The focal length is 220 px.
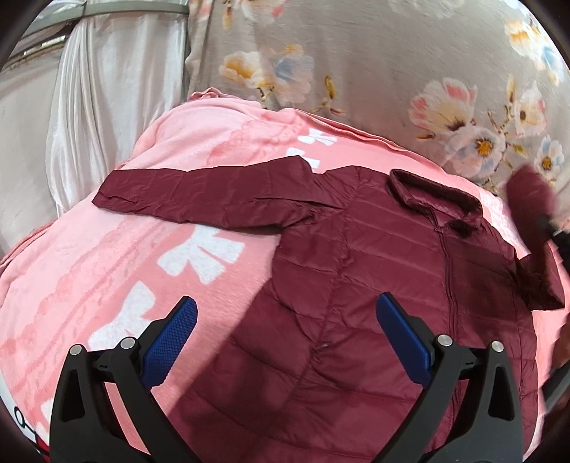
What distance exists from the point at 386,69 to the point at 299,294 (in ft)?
1.783

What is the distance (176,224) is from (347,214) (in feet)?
0.896

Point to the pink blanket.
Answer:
(89, 267)

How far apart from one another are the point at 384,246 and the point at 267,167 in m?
0.243

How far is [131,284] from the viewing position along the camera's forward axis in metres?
0.229

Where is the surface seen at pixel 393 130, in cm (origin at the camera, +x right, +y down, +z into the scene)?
(30.6, -28.5, 51.6)

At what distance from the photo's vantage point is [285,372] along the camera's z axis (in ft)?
0.561

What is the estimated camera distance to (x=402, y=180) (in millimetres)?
410

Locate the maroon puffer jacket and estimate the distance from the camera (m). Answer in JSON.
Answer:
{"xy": [356, 285], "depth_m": 0.248}

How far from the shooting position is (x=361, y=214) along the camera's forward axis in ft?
1.132

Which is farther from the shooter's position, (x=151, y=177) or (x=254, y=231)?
(x=151, y=177)

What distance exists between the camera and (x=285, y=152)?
0.508 meters

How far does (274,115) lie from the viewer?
58.3 centimetres

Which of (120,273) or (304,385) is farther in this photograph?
(120,273)

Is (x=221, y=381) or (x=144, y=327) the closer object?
(x=221, y=381)

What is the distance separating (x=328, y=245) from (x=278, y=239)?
72 mm

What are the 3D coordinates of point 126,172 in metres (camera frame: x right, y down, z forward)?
(-0.351, -0.130, 0.379)

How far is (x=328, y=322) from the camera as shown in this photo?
0.213 meters

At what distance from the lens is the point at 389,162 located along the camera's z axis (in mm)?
509
